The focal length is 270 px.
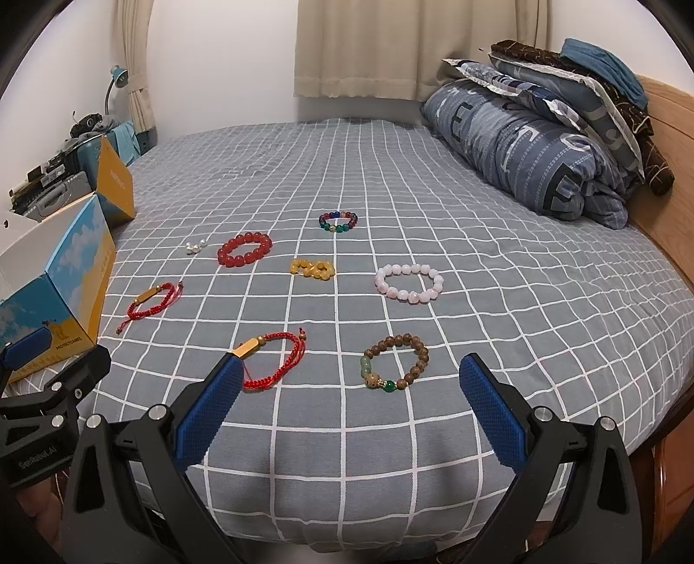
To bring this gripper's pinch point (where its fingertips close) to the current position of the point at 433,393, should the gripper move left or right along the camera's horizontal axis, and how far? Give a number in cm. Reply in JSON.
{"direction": "right", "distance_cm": 6.0}

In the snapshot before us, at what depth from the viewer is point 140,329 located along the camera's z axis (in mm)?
224

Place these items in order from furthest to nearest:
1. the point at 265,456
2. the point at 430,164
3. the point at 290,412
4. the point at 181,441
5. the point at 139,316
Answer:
the point at 430,164
the point at 139,316
the point at 290,412
the point at 265,456
the point at 181,441

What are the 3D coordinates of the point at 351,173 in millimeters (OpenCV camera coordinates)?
(-8, -285, 658)

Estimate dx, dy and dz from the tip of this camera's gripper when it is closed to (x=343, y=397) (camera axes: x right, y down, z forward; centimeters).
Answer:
(-1.0, 5.0, 5.8)

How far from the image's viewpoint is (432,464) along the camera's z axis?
14.5 cm

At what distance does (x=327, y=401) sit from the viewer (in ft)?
0.604

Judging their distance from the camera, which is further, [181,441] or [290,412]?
[290,412]

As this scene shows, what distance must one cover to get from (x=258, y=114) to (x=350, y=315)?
4.034 feet

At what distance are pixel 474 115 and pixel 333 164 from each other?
18.76 inches

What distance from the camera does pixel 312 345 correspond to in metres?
0.230

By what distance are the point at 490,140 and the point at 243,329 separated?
0.737 meters

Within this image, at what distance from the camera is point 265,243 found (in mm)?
348

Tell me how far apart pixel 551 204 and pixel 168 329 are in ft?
2.339

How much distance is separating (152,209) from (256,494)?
2.064ft

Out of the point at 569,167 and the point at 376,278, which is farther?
the point at 569,167

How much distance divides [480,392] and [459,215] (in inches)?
16.23

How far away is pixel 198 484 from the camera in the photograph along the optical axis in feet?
0.395

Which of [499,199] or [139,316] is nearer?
[139,316]

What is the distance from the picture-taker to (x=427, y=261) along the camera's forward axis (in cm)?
33.3

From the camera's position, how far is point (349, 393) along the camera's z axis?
0.624 ft

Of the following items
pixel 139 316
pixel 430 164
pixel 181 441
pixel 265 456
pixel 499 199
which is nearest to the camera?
pixel 181 441

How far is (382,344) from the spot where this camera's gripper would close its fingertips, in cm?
10.4

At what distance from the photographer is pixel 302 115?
3.494 ft

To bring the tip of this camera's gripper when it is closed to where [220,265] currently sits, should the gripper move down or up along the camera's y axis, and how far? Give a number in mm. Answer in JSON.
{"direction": "up", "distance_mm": 59}

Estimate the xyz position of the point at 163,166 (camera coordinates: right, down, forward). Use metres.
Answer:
(-0.765, -0.463, 0.793)

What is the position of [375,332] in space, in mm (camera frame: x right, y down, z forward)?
(19, 46, 245)
